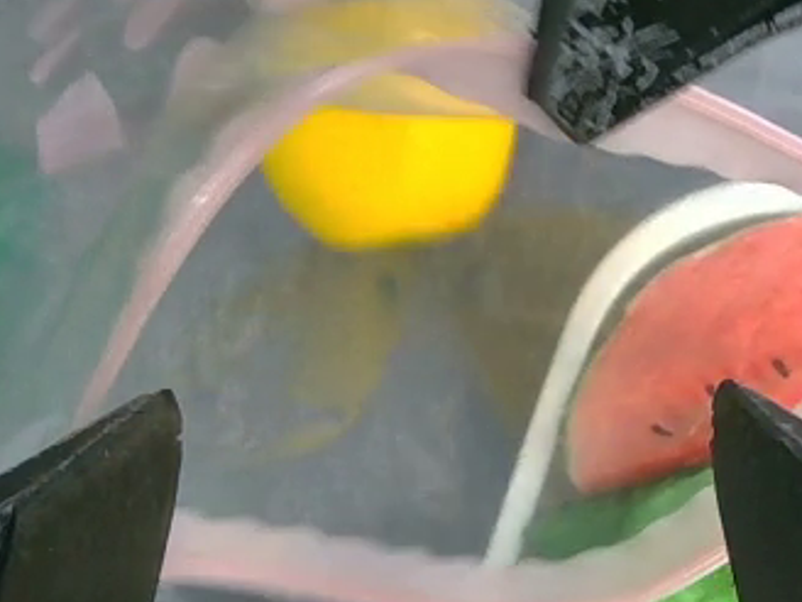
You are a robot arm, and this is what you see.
Prompt: You're trying to reach the watermelon slice. Move left or right?
Response: right

